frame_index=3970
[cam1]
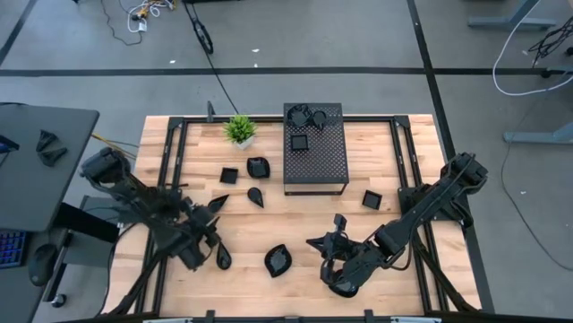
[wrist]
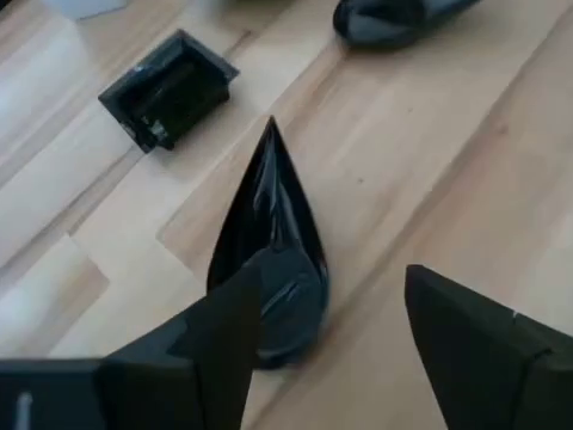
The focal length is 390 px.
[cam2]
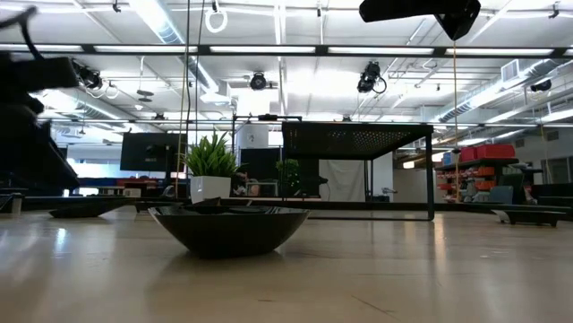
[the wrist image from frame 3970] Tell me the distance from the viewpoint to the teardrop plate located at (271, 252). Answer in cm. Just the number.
14.8
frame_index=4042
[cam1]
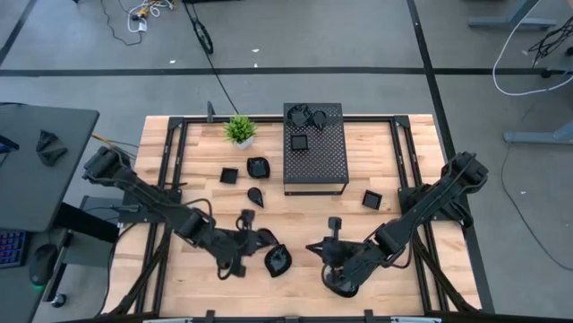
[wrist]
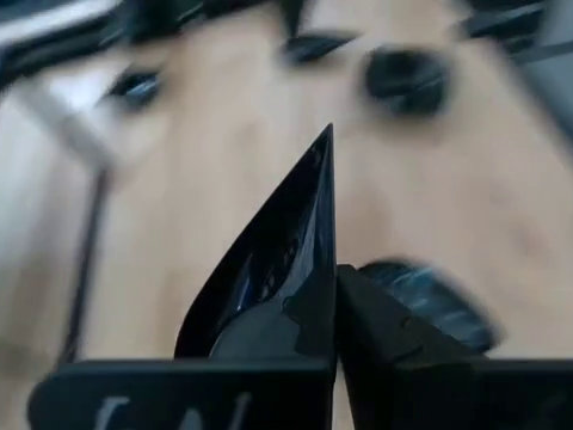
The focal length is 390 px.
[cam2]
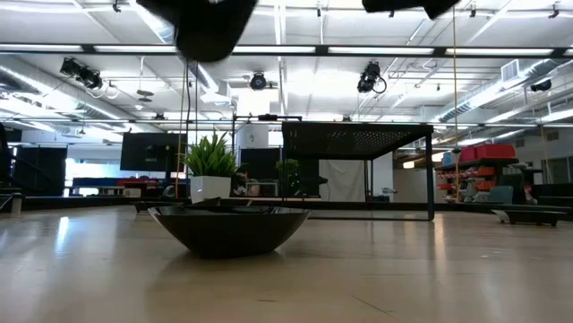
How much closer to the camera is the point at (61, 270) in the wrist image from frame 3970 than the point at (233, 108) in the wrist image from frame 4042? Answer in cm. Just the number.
22.3
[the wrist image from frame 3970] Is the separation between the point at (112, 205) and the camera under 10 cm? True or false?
false
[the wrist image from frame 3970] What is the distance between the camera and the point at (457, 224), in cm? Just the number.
14.7
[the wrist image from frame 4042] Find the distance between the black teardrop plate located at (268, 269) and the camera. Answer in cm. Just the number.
10.9
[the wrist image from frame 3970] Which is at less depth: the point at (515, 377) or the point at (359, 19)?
point at (515, 377)
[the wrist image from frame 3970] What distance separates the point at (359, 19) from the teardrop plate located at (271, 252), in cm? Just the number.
12.6
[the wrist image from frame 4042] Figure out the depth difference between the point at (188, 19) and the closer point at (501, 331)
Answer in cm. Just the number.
29.0
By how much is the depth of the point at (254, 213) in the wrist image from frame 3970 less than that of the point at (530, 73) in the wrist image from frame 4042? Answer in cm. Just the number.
19.5
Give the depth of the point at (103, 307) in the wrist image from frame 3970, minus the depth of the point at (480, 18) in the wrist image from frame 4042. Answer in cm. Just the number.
-21.5
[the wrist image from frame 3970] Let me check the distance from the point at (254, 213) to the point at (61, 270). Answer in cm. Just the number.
10.9
